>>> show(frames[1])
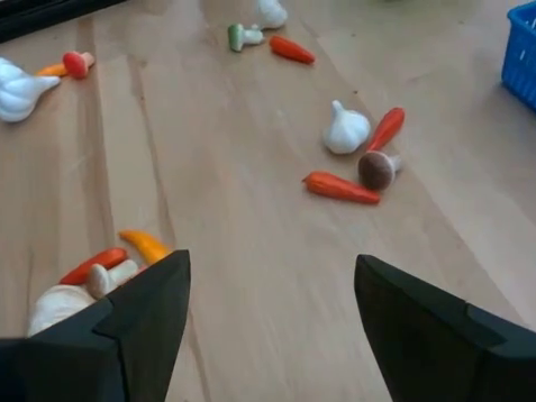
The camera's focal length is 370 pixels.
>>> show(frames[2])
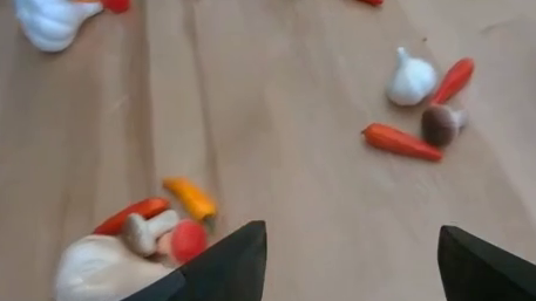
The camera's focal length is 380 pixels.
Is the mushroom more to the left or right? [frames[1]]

Right

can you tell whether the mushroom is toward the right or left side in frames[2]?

Right

